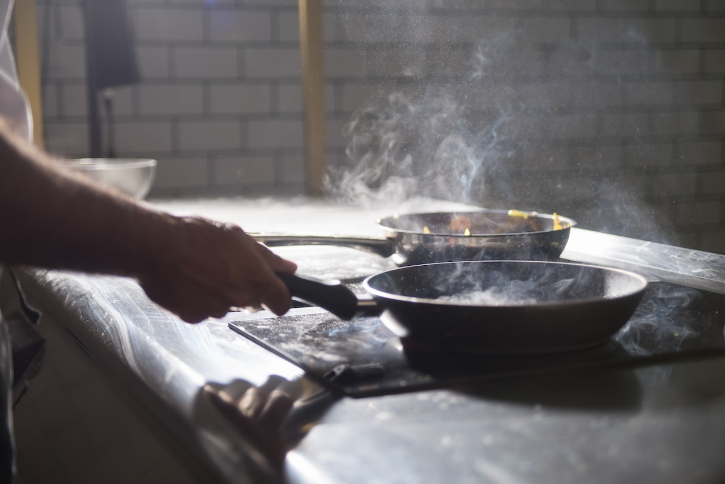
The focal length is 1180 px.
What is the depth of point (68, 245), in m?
1.01
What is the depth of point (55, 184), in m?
1.00
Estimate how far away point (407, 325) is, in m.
1.08
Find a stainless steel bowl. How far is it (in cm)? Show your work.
Location: (118, 173)
Opposite edges: (59, 162), (153, 180)
Size in the image = √((153 - 59)² + (180 - 162)²) = 96 px
Real size ≈ 18.0 cm
Depth = focal length × real size / size in the image = 1180 × 18.0 / 96 = 221.2 cm
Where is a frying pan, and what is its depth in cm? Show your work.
Location: (489, 304)
Opposite edges: (292, 292), (634, 307)
Size in the image = √((634 - 292)² + (307 - 292)²) = 342 px
Real size ≈ 32.1 cm
Depth = focal length × real size / size in the image = 1180 × 32.1 / 342 = 110.8 cm
